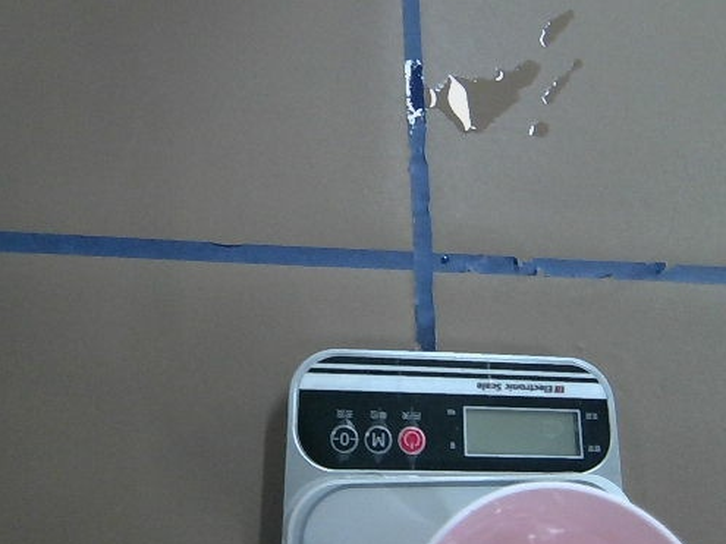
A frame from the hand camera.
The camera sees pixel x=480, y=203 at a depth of 354 mm.
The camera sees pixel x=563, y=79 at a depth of 385 mm.
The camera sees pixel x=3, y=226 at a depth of 308 mm.
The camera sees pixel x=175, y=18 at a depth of 353 mm.
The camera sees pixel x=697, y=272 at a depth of 366 mm.
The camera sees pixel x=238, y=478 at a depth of 295 mm.
